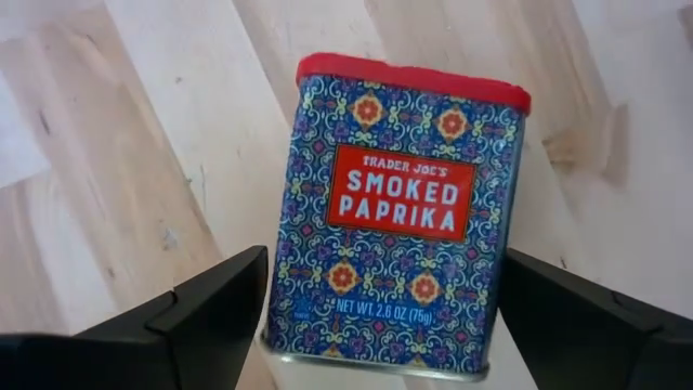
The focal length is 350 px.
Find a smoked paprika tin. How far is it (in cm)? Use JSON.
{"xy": [405, 151], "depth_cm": 8.8}
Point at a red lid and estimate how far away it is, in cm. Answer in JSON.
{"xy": [413, 77], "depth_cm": 8.8}
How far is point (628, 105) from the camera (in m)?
0.14
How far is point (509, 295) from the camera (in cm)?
9.5
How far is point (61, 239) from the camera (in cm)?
12.9
